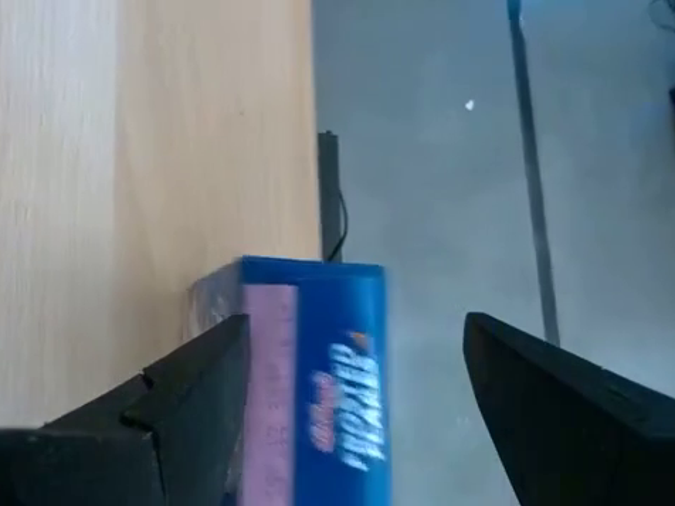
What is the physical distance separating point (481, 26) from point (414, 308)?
1.14m

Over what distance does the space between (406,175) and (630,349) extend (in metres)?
1.20

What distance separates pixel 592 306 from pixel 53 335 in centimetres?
195.8

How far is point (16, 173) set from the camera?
0.20 meters

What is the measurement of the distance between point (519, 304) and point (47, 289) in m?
1.64

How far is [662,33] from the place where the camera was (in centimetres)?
230.6

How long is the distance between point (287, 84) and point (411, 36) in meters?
1.53

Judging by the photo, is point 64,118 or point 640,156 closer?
point 64,118

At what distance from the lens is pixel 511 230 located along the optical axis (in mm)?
1675

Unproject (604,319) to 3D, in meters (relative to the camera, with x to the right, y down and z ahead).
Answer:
(1.041, 0.261, 1.826)

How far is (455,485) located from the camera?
143.0 cm

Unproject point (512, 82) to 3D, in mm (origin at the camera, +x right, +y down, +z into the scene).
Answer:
(675, -658, 1796)

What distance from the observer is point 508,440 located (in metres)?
0.09

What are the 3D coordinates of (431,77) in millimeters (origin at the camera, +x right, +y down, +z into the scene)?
(329, -617, 1622)

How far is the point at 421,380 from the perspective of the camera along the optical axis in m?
1.42

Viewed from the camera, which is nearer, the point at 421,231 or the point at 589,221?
the point at 421,231

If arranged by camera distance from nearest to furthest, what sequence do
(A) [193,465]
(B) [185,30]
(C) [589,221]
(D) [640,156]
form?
(A) [193,465] < (B) [185,30] < (C) [589,221] < (D) [640,156]

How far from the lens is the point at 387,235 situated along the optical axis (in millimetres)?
1442

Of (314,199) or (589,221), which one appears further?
(589,221)

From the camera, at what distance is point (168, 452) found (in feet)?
0.20

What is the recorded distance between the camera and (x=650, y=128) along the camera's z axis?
2138mm

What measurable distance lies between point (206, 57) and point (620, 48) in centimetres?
247.1

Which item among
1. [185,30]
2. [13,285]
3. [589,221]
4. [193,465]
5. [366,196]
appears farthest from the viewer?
[589,221]
